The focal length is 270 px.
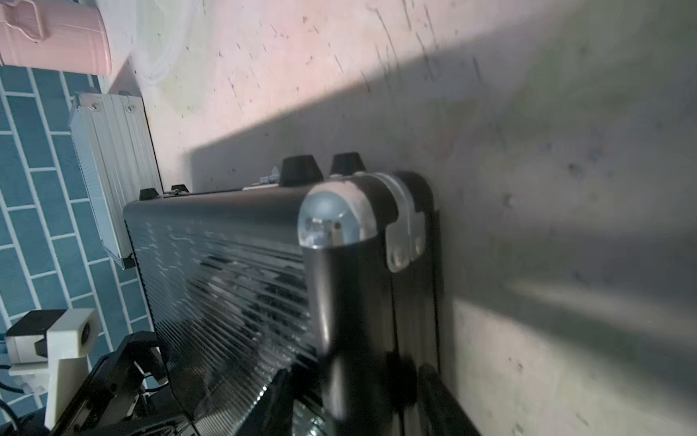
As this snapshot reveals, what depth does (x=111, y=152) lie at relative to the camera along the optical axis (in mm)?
331

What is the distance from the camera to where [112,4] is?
36.1 centimetres

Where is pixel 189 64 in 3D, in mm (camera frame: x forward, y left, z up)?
(246, 147, 131)

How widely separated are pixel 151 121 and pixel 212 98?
7.56 inches

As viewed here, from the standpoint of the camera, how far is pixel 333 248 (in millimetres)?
67

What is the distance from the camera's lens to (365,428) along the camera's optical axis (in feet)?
0.234

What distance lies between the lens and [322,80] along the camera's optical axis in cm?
14.3

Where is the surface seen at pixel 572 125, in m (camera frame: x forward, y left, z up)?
(0.082, -0.067, 0.026)

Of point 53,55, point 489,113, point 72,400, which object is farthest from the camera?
point 53,55

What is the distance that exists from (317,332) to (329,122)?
0.106m

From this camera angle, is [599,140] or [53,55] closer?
[599,140]

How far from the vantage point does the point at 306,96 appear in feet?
0.503

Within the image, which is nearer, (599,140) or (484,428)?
(599,140)

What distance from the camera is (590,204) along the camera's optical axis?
0.273 ft

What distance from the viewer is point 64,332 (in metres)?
0.230

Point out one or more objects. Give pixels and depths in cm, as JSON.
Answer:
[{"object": "silver case", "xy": [113, 173], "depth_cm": 33.4}, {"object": "pink pencil cup", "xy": [50, 40], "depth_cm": 35.8}]

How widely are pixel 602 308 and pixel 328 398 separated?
8.9 centimetres

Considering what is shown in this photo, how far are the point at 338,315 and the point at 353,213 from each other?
0.081 feet
